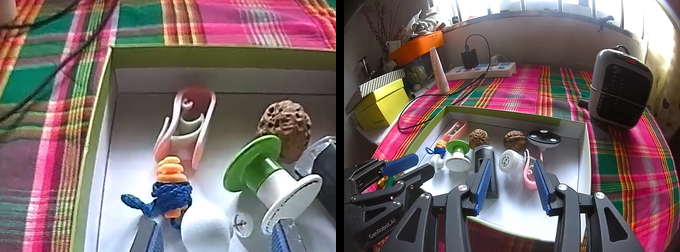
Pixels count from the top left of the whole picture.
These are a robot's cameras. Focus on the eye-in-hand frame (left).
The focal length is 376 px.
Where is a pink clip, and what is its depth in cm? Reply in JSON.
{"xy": [186, 125], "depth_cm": 19.0}
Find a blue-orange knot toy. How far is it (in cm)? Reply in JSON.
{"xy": [168, 193], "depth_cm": 15.9}
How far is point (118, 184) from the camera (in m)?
0.18
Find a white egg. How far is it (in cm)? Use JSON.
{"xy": [206, 238], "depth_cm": 14.3}
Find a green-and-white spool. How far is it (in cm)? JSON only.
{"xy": [269, 175], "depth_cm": 16.0}
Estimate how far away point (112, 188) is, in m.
0.18
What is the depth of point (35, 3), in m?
0.31
